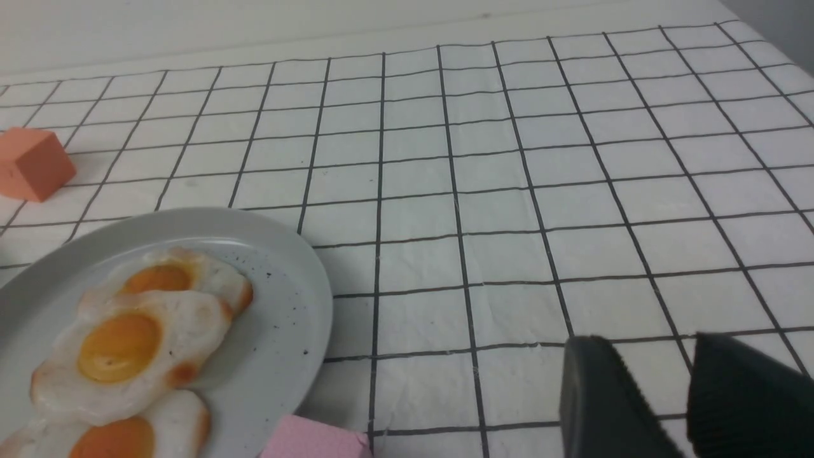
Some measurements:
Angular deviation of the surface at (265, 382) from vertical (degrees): 89
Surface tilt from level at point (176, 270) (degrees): 11
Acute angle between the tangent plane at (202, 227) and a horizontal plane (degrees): 54
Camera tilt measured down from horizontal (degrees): 42
